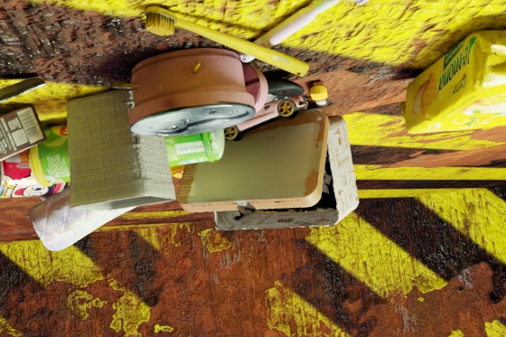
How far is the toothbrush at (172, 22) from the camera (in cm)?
66.4
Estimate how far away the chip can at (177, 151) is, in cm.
95.7
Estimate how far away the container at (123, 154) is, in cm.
86.8
